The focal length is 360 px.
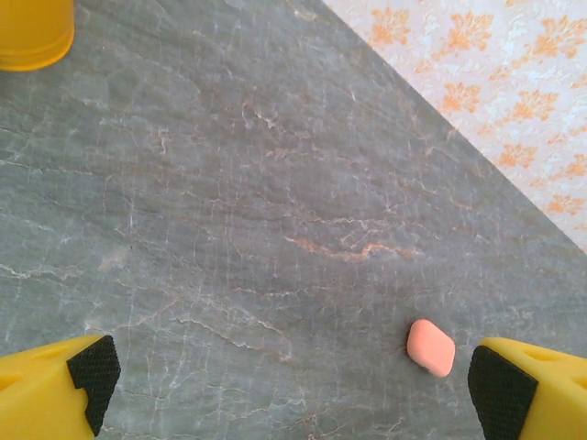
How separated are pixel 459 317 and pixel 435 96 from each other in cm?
30.8

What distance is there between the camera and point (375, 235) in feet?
1.29

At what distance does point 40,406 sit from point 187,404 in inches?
8.10

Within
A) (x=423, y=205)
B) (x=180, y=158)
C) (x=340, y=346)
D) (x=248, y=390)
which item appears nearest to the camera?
(x=248, y=390)

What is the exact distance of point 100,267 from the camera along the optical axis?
0.804 feet

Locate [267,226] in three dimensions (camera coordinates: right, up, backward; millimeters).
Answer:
(-19, -5, -323)

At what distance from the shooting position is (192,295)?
0.27 metres

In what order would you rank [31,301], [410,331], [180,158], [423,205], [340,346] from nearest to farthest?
[31,301], [180,158], [340,346], [410,331], [423,205]

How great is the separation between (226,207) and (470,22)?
369 mm

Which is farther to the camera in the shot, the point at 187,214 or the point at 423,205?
the point at 423,205

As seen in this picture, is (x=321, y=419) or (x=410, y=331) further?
(x=410, y=331)

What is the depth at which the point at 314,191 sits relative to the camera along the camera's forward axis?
36.4 cm

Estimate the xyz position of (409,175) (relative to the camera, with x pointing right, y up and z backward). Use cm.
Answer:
(15.2, 5.7, -45.4)

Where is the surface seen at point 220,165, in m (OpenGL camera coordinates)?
(-0.060, 0.048, -0.315)

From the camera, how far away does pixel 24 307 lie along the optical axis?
217 mm

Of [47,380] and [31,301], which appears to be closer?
[47,380]

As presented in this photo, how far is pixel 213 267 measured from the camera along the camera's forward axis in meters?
0.29

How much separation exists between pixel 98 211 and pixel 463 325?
0.41 meters

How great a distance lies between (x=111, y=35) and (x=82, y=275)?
19.7 cm

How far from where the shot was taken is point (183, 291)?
10.63 inches

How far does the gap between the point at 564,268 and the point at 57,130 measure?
0.75 meters

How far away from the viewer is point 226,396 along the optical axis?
0.872 feet

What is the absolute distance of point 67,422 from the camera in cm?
7.8
